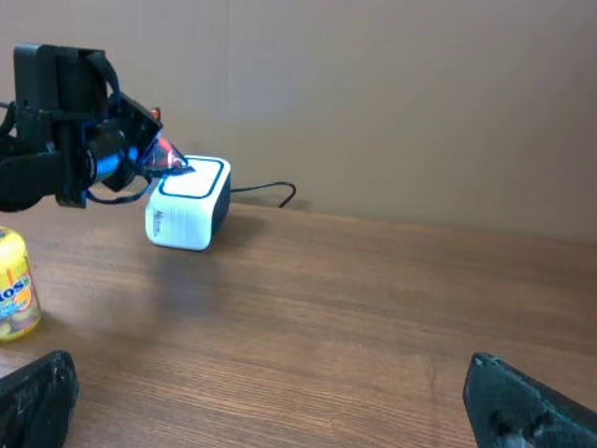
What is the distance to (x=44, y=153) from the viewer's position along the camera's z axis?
12.09 inches

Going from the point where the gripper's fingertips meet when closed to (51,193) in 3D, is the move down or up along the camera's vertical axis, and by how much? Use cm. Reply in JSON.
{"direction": "up", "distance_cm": 6.0}

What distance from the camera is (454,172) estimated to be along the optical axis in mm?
602

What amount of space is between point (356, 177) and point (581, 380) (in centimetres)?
37.1

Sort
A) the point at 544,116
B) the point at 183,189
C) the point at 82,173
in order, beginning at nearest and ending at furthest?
the point at 82,173 → the point at 183,189 → the point at 544,116

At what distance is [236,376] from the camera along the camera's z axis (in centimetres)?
33.1

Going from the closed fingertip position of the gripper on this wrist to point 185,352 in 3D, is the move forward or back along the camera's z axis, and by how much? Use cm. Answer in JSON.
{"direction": "forward", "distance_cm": 25.4}

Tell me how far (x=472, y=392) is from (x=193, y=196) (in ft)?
1.48

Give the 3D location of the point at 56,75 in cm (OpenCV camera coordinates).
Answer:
(-19.8, -12.2, 31.4)

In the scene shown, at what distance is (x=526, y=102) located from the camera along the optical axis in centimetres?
55.0

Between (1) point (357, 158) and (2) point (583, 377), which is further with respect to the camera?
(1) point (357, 158)

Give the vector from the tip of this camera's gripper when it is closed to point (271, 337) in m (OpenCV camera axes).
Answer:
(-0.019, 0.072, 0.282)

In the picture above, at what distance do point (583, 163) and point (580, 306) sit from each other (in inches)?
8.65

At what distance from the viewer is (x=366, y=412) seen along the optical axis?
1.015 feet

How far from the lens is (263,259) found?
0.50 m

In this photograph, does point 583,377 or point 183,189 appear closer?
point 583,377

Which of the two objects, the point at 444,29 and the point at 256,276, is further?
the point at 444,29

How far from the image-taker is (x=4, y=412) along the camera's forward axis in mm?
67

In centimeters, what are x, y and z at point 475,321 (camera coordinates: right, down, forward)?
(17.8, 9.9, 42.0)

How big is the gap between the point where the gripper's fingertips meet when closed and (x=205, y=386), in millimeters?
252

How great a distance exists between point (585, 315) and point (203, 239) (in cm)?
43.2

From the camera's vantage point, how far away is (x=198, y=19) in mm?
566

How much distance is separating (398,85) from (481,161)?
0.16 m

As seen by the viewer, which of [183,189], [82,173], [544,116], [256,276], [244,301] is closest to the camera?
[82,173]

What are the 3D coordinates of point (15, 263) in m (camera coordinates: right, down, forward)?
(-0.239, 0.033, 0.322)

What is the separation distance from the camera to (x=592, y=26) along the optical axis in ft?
1.66

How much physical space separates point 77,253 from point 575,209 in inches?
26.80
